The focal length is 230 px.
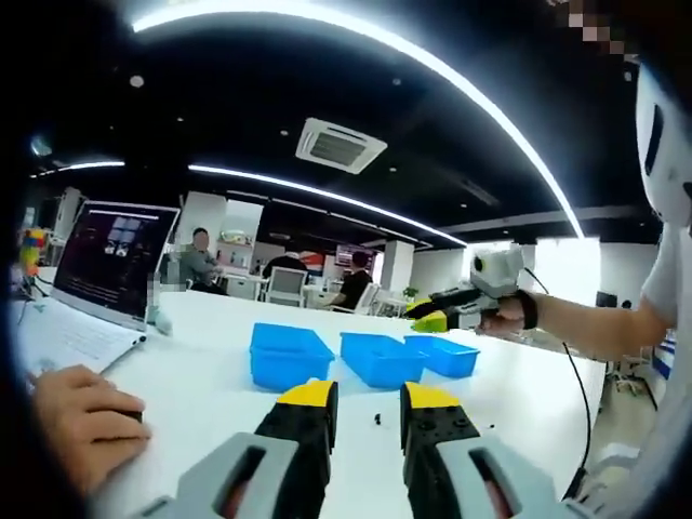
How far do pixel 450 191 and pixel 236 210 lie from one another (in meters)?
3.67

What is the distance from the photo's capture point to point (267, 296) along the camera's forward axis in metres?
2.55

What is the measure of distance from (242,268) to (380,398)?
3822 millimetres

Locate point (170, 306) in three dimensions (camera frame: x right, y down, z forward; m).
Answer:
(-0.576, 0.076, 0.500)

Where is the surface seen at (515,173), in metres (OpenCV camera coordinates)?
(2.013, -1.414, 2.252)

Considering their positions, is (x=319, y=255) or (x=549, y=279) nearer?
(x=549, y=279)

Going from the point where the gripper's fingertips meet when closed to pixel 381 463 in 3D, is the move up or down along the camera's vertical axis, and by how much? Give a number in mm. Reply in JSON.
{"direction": "down", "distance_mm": 116}

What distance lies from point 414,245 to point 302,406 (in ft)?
18.24

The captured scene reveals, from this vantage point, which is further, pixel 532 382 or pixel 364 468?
pixel 532 382

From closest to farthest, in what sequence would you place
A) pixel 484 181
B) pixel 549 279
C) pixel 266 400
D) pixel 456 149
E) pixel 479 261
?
1. pixel 266 400
2. pixel 479 261
3. pixel 456 149
4. pixel 484 181
5. pixel 549 279

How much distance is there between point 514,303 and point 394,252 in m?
4.95

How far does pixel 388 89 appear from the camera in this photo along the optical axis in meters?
1.50

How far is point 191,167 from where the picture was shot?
109.46 inches

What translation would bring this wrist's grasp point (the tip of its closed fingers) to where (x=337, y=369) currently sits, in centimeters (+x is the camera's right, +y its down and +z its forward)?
(-4.2, 11.1, 27.0)

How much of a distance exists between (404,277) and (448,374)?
4.87 meters

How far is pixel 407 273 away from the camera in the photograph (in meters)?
5.25

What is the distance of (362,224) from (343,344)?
4.72 meters

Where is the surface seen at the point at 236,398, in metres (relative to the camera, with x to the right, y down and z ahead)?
(-0.150, 0.140, 0.215)

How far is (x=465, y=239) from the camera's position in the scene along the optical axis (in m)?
4.72

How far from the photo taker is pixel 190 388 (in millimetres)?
193

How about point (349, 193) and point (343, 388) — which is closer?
point (343, 388)

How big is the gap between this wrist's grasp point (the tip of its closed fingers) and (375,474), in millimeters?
117

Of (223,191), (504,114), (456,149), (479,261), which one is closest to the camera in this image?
(479,261)

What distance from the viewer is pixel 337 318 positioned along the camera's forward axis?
38.43 inches

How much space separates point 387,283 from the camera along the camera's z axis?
5121 mm

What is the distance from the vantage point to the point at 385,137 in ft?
7.35

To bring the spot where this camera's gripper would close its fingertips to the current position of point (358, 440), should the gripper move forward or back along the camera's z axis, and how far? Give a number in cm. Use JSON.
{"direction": "forward", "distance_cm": 6.9}
